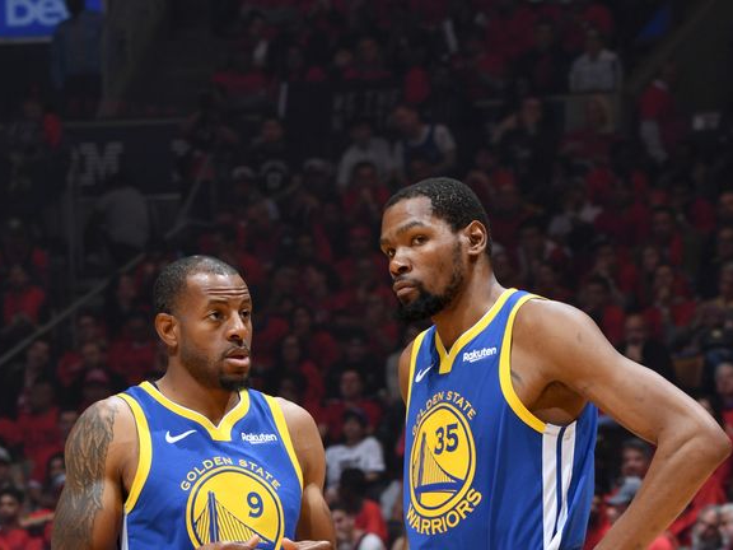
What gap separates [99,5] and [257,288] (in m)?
5.13

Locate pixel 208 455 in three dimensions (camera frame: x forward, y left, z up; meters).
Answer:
(4.64, 0.44, -0.50)

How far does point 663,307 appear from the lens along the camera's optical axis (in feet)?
41.6

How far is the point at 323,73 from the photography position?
16.9 m

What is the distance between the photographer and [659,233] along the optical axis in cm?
1359

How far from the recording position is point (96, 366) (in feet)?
45.4

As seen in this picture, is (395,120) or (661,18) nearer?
(395,120)

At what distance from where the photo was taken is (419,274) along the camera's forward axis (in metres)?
4.39

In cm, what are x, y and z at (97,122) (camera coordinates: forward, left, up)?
(1712, 278, 157)

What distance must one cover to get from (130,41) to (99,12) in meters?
0.73

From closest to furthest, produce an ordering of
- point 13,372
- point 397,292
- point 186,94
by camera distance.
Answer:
point 397,292 → point 13,372 → point 186,94

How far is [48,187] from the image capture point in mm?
16023

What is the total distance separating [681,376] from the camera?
38.5 feet

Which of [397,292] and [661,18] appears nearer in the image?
[397,292]

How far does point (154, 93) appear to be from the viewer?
1857 centimetres

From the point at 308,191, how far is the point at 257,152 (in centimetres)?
95

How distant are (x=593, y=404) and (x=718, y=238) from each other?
29.5ft

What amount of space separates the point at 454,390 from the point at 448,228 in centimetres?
43

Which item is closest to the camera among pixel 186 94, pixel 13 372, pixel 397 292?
pixel 397 292

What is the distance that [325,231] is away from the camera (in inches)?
586

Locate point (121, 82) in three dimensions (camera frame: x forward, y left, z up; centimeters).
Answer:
(1835, 271, 213)

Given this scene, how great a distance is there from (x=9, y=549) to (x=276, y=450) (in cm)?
736
